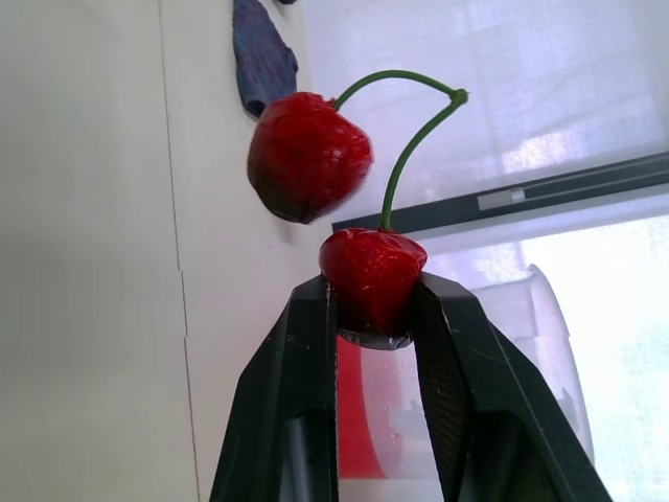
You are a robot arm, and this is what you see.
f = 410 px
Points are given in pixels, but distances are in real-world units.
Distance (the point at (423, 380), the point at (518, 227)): 0.70 m
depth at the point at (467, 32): 0.78 m
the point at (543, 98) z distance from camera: 0.72 m
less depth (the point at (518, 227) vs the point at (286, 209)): the point at (286, 209)
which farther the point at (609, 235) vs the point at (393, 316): the point at (609, 235)
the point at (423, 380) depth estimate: 0.08 m
